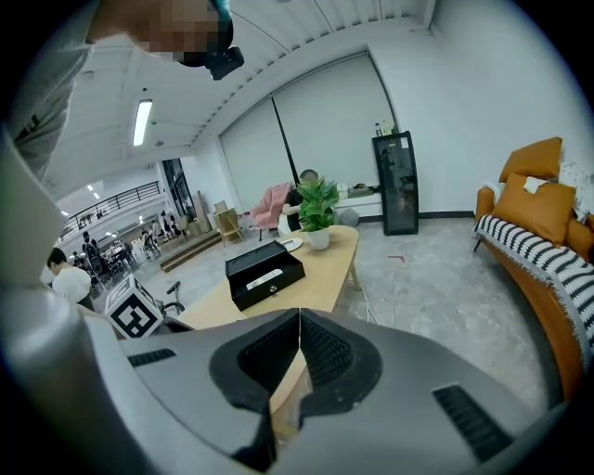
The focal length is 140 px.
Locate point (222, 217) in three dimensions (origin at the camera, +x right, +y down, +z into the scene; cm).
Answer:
(-156.4, -46.3, 264.9)

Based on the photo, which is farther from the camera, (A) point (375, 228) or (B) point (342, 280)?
(A) point (375, 228)

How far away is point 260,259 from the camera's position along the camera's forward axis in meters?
0.52

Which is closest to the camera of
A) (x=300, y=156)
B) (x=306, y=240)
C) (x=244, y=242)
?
(x=306, y=240)

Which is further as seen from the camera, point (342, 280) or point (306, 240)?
point (306, 240)

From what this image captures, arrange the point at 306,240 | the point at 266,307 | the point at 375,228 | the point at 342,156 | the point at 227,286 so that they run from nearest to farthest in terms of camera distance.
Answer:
the point at 266,307
the point at 227,286
the point at 306,240
the point at 375,228
the point at 342,156

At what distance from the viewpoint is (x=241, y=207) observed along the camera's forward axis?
342.3cm

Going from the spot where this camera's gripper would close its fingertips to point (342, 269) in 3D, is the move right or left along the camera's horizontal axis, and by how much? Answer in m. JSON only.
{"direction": "right", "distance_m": 0.150}

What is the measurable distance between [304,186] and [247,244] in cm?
224.6

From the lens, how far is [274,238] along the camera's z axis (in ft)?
8.01

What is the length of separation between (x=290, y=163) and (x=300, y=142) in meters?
0.42

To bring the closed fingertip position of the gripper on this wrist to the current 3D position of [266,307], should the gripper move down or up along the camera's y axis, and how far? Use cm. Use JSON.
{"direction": "down", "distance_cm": 14.0}

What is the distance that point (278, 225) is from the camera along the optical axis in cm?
204.3

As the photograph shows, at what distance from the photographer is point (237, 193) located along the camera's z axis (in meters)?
3.30

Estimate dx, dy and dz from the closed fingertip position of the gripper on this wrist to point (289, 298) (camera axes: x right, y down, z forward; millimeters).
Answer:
(-22, 116, 286)

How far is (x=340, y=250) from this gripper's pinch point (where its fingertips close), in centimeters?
49.2

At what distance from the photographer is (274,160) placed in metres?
2.46

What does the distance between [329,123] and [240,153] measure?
203.2 centimetres

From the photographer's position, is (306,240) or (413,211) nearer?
(306,240)

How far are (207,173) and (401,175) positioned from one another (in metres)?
4.25

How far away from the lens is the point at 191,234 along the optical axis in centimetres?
445.5

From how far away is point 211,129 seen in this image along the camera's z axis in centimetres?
248.7

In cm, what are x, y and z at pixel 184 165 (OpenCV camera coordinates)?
(-388.6, -253.4, 365.9)

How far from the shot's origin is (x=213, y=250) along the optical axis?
9.423 feet

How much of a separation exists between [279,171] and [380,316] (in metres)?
2.67

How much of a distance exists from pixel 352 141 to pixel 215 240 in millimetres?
3702

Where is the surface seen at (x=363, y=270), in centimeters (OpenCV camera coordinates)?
(52.6, 24.7, 107.9)
